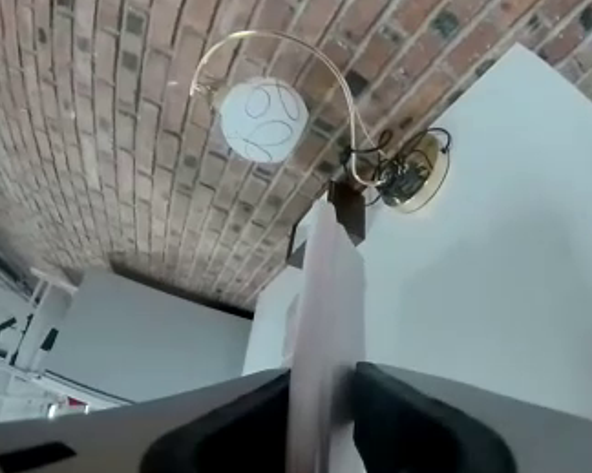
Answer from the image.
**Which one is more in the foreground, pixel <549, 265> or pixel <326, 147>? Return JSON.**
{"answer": "pixel <549, 265>"}

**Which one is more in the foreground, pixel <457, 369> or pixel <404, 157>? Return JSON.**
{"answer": "pixel <457, 369>"}

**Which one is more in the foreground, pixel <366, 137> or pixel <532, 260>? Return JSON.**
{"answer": "pixel <532, 260>"}

